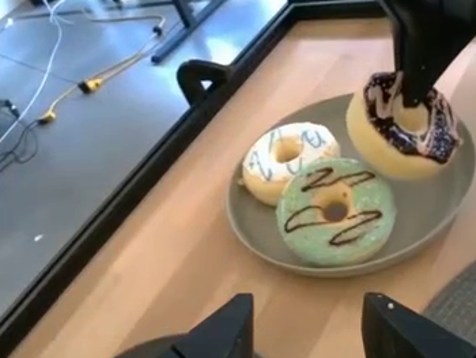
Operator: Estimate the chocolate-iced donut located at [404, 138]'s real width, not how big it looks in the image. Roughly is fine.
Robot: 75 millimeters
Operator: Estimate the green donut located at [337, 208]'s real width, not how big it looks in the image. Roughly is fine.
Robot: 79 millimeters
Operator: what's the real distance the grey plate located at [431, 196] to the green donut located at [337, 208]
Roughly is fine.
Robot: 70 millimeters
